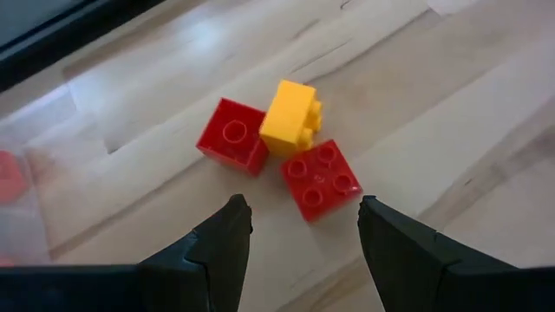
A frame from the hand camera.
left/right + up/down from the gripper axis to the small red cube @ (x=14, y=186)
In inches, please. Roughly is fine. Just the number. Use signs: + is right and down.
-7, 1

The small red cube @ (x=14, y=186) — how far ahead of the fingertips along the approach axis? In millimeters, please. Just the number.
65

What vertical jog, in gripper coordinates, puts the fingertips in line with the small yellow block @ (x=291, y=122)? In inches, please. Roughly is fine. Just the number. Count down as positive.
-1

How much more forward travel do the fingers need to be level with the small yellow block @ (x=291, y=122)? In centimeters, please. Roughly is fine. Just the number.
4

